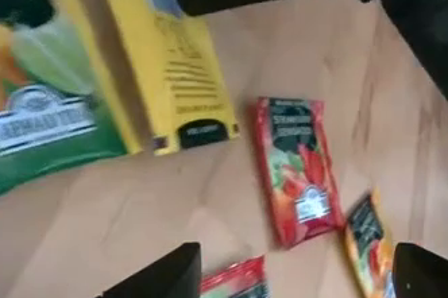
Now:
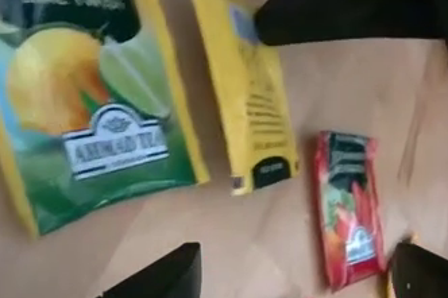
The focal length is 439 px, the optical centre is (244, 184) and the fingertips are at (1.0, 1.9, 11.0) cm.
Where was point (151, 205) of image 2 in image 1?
[84, 176]
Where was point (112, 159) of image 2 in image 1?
[35, 136]
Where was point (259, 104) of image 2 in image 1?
[182, 70]
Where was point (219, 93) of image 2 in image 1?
[134, 63]
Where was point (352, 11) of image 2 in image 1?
out of view
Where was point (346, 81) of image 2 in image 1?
[286, 48]
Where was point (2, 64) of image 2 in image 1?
out of view
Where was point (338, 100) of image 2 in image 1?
[279, 67]
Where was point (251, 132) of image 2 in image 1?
[173, 96]
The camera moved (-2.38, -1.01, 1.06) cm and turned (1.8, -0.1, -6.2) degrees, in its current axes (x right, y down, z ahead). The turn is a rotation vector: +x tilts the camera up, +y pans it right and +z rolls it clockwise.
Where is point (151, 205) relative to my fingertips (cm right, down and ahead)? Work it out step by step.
In image 1: (84, 176)
Lens distortion: small
With the camera's turn undone = (84, 176) rotated by (-1.8, 0.1, 6.2) degrees = (86, 173)
Parallax in x = 86 - 151 = -65 px
Pixels from centre = 86 - 244 = -158 px
Depth = (focal length × move right - pixels from centre × move ahead) / parallax = (439 × (-2.38) - (-158) × 1.06) / (-65) = (-1044.82 - (-167.48)) / (-65) = -877.34 / (-65) = 13.5 cm
Right of the camera = (x - centre x) × depth / focal length = (151 - 244) × 13.5 / 439 = -2.9 cm
Down from the camera = (y - centre y) × depth / focal length = (205 - 184) × 13.5 / 439 = 0.6 cm
From the fingertips = (right, down, depth) - fingertips = (-2.9, 0.6, 13.5) - (1.0, 1.9, 11.0) = (-3.9, -1.3, 2.5) cm
Would closing now pinch that exact spot? no
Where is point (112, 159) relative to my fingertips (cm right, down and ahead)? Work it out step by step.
In image 1: (35, 136)
Lens distortion: small
With the camera's turn undone = (35, 136) rotated by (-1.8, 0.1, 6.2) degrees = (42, 128)
Parallax in x = 42 - 112 = -70 px
Pixels from centre = 42 - 244 = -202 px
Depth = (focal length × move right - pixels from centre × move ahead) / parallax = (439 × (-2.38) - (-202) × 1.06) / (-70) = (-1044.82 - (-214.12)) / (-70) = -830.7 / (-70) = 11.9 cm
Right of the camera = (x - centre x) × depth / focal length = (112 - 244) × 11.9 / 439 = -3.6 cm
Down from the camera = (y - centre y) × depth / focal length = (159 - 184) × 11.9 / 439 = -0.7 cm
From the fingertips = (right, down, depth) - fingertips = (-3.6, -0.7, 11.9) - (1.0, 1.9, 11.0) = (-4.6, -2.6, 0.9) cm
Would closing now pinch that exact spot? no
